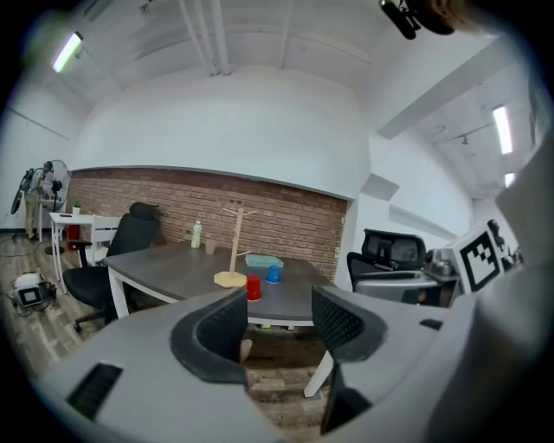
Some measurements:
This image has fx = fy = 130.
Distance of the spot at pixel (385, 236) from the lens?
Looks like 0.485 m.
Of the two, the spot at pixel (363, 265) and the spot at pixel (298, 202), which one is farther back?
The spot at pixel (298, 202) is further away.
The spot at pixel (202, 155) further away than the spot at pixel (327, 263)? (yes/no)
no
From the camera's point of view, is the spot at pixel (359, 123) more than 2 m away? (yes/no)
no
What's the depth of the spot at pixel (323, 263) in this frame?
The depth is 1.234 m.
Tell me the distance between the spot at pixel (202, 155) and the spot at pixel (363, 265).
Best guess: 1.492 m.
